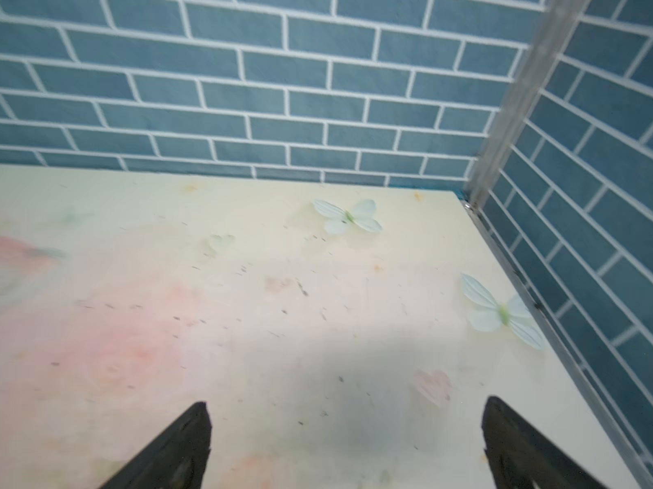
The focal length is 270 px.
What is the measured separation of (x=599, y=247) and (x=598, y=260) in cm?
1.4

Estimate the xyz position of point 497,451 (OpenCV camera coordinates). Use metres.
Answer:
(0.052, 0.059, 0.079)

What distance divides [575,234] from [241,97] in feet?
1.62

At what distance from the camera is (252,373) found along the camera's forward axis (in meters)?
0.26

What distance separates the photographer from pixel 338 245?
0.39 metres

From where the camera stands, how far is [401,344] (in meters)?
0.29

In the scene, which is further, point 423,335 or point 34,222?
point 34,222

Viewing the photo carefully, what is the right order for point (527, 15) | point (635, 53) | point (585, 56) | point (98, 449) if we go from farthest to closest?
point (527, 15), point (585, 56), point (635, 53), point (98, 449)

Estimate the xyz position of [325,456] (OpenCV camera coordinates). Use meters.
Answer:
(-0.001, 0.156, 0.212)

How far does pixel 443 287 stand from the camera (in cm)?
34.7

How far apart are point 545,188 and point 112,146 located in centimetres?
68.3

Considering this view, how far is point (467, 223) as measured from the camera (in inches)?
17.53

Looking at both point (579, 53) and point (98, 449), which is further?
point (579, 53)

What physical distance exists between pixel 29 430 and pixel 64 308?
11.1 cm

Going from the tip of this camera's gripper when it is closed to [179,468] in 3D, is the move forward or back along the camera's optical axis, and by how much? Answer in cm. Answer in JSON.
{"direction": "back", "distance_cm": 1.8}

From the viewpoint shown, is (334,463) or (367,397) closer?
(334,463)

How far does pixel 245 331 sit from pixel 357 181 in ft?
1.11

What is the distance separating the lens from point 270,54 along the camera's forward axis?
0.39 m

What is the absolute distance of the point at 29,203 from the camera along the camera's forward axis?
1.324 ft

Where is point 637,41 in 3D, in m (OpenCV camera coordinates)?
(0.331, -0.203, 0.282)

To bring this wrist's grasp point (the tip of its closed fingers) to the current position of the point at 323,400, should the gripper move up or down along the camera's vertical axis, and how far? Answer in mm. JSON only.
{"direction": "down", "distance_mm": 77}

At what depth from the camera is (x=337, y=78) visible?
405 millimetres

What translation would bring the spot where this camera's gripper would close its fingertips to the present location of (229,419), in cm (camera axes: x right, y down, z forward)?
(-8.2, 8.2, 13.4)

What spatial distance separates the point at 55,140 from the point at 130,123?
0.434 ft

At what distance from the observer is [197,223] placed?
0.40 metres

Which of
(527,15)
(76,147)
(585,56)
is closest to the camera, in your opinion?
(585,56)

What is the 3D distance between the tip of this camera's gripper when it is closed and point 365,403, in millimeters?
173
